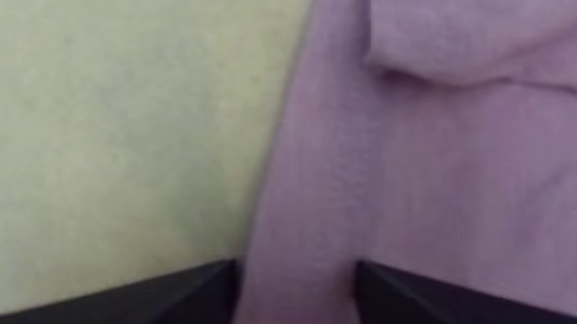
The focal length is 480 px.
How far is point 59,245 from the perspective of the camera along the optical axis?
0.112 m

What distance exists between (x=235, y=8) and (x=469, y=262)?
0.097 meters

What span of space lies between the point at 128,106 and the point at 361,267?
0.071 meters

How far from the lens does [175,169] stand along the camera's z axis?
0.117m

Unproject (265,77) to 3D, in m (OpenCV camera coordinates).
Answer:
(-0.006, -0.022, 0.122)

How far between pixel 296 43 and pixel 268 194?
0.133ft

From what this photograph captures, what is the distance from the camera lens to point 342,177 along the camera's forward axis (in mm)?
123

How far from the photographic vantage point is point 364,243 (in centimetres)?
12.3

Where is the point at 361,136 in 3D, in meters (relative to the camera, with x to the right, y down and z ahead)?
(0.019, -0.007, 0.124)

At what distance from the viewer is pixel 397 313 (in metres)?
0.081

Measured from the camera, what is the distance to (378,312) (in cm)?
9.2

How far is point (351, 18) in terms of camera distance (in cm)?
12.6

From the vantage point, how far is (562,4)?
0.132 meters

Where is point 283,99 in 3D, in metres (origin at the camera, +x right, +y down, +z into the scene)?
(-0.001, -0.016, 0.123)

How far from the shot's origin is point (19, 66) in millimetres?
112

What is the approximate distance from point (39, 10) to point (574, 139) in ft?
0.555

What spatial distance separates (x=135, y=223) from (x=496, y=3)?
12.2cm
